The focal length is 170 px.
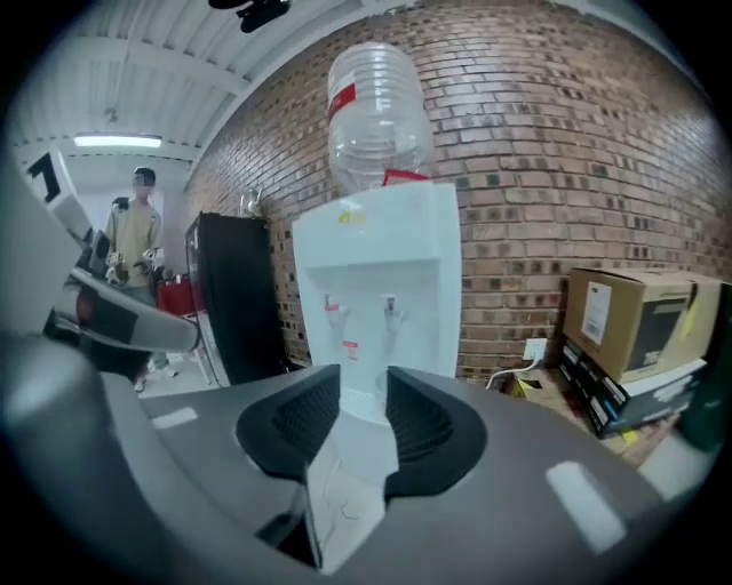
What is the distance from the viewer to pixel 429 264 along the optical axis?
214mm

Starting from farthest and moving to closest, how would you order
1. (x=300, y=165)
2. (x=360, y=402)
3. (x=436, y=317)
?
(x=300, y=165), (x=360, y=402), (x=436, y=317)

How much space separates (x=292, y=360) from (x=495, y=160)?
1.43m

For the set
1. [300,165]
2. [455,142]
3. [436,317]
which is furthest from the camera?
[300,165]

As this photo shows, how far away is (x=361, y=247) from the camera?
9.88 inches

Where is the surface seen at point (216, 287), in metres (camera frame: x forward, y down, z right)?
(0.673, -0.007, -0.708)

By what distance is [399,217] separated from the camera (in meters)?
0.22

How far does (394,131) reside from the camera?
0.842ft

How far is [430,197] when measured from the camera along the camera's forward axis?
193 millimetres

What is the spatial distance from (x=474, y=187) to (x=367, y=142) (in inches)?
16.57

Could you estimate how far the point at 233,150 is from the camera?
1040mm

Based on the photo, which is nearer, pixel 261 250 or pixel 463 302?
pixel 463 302

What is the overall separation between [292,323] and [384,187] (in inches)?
38.57

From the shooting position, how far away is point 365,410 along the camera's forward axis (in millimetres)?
326

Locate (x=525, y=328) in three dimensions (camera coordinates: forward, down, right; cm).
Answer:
(48.7, 14.5, 58.0)

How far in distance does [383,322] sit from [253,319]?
0.88 metres

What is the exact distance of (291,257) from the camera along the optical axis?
35.35 inches

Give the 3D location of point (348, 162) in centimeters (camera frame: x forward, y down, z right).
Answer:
(31.4, -26.4, -3.7)

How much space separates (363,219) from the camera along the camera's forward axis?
240 mm

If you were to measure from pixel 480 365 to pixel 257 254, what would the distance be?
1.22 metres

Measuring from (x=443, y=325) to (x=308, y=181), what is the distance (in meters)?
0.89

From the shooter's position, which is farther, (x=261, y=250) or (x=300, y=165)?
(x=261, y=250)

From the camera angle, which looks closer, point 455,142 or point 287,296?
point 455,142
